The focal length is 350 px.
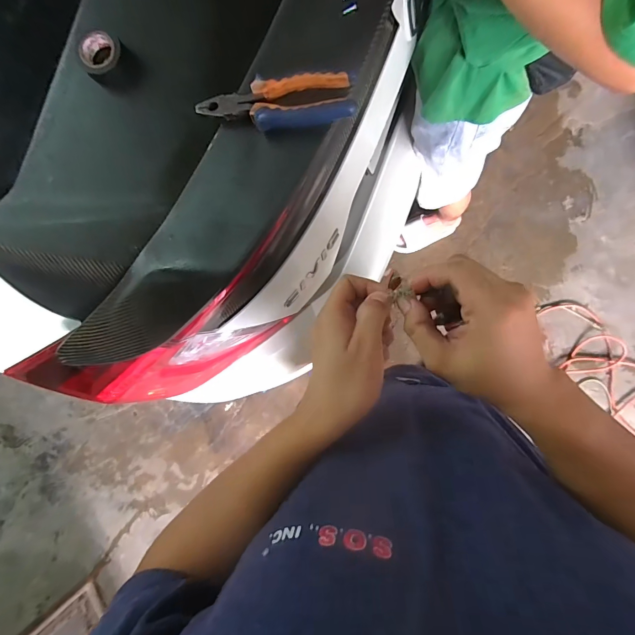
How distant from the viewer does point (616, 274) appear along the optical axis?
1.303m

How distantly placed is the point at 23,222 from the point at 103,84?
0.202 metres

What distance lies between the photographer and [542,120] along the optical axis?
1352 millimetres

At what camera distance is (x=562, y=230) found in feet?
4.421

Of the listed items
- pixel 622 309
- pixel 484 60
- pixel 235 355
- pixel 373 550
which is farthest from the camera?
pixel 622 309

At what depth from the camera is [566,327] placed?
51.12 inches

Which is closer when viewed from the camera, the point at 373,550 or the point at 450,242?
the point at 373,550

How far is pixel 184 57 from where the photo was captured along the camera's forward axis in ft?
1.483

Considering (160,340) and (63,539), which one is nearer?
(160,340)

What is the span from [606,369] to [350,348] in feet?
4.641

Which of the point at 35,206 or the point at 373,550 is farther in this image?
the point at 35,206

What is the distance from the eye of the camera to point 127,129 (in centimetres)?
45.1

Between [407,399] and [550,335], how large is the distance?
4.004 feet

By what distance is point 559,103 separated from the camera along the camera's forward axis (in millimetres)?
1334

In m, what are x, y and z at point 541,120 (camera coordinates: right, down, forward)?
(0.863, -0.761, 1.351)

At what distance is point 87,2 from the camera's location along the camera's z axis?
45.5 cm

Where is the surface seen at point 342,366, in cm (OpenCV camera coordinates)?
(2.0, 3.9, 28.3)

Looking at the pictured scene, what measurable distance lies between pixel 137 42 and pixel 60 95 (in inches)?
4.72

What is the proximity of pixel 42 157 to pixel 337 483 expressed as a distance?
530mm

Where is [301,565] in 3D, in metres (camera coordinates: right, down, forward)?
(-0.009, 0.145, 0.204)

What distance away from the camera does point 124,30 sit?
0.452 metres

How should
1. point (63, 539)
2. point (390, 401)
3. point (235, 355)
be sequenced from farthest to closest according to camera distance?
1. point (63, 539)
2. point (235, 355)
3. point (390, 401)

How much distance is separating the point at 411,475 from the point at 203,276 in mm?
300
